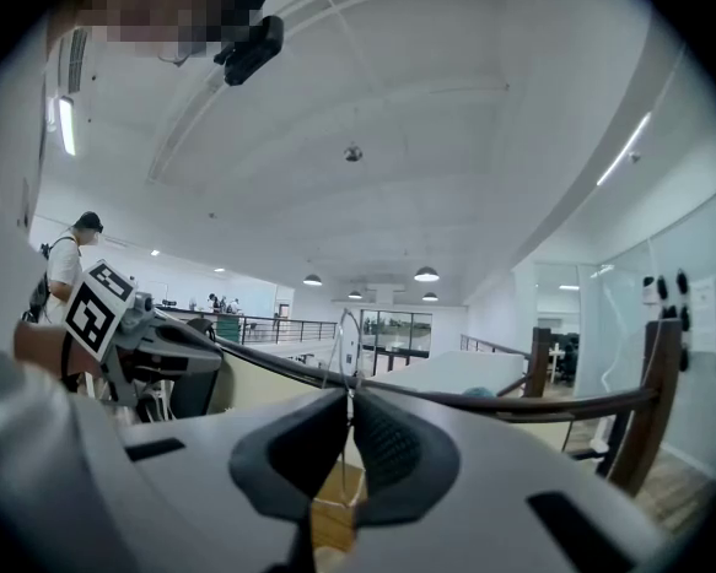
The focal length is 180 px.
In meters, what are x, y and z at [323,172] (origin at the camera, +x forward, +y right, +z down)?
(2.866, -0.573, -1.951)

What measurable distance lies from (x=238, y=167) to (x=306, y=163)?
4.156 feet

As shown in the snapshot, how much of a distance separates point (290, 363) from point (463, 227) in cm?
442.1

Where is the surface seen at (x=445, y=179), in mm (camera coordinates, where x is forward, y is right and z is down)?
(2725, 1456, -1791)

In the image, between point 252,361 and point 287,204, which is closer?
point 252,361

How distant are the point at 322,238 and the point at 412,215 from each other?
251.5 centimetres

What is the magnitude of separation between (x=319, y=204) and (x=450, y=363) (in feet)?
11.983

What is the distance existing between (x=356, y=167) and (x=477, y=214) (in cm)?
255.7

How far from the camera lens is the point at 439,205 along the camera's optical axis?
332.7 cm

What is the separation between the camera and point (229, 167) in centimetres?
259.1

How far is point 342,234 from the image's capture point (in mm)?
4792

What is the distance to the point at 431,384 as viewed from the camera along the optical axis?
1862mm

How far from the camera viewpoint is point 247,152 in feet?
7.788

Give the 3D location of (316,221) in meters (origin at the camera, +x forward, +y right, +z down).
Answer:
(4.280, -0.995, -1.571)

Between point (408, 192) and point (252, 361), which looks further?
point (408, 192)

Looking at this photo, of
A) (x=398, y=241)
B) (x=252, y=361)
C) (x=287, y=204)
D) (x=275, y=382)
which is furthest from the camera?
(x=398, y=241)

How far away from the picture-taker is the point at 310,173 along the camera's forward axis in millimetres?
2887

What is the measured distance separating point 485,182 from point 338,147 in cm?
243.7

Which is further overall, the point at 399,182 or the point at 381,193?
the point at 381,193

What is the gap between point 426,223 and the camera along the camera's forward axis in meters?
3.926

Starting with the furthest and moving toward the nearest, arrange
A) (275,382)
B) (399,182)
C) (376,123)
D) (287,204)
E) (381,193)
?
(287,204) > (381,193) > (399,182) > (376,123) > (275,382)

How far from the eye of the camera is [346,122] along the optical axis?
196.7 centimetres

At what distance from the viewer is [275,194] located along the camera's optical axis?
3.407 meters
